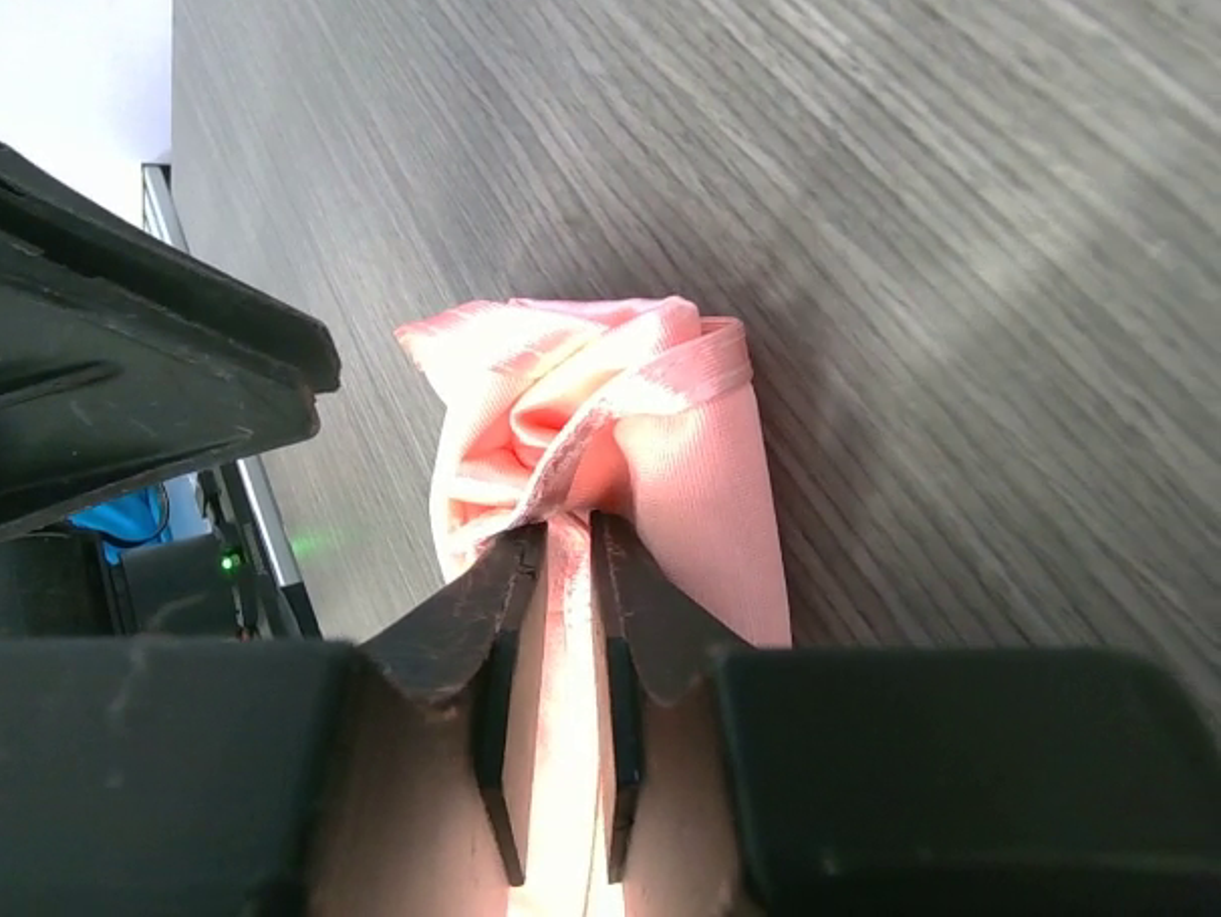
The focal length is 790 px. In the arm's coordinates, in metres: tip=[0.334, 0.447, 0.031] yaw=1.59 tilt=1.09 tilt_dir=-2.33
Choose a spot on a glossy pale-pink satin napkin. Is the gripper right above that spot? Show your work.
Glossy pale-pink satin napkin: at (587, 408)
Going straight down, the gripper lands at: (564, 527)
Offset right in the picture: about 0.030 m
Offset up in the picture: about 0.028 m
Picture right, in the arm's axes = (cos(yaw), sin(yaw)) = (cos(1.59), sin(1.59)) = (-0.019, 1.000)
Picture up, in the arm's axes = (-sin(yaw), cos(yaw)) = (-1.000, -0.019)
Move = offset right * picture right + offset up * picture up = 0.030 * (-0.019, 1.000) + 0.028 * (-1.000, -0.019) = (-0.029, 0.029) m
Target = tip + move = (0.334, 0.447) + (-0.029, 0.029) = (0.305, 0.476) m
Distance to move = sqrt((-0.029)^2 + 0.029^2) = 0.041 m
Lined up (within 0.02 m)? 0.041 >= 0.02, so no
